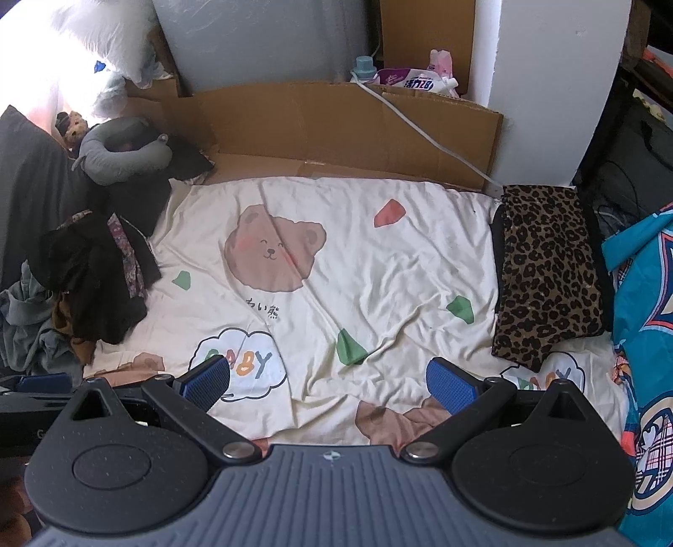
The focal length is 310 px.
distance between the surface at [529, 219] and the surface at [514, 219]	3.2 cm
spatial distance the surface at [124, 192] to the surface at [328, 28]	61.5 cm
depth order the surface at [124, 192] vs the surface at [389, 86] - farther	the surface at [124, 192]
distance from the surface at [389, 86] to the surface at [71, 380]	94.2 cm
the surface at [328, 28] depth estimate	50.3 cm
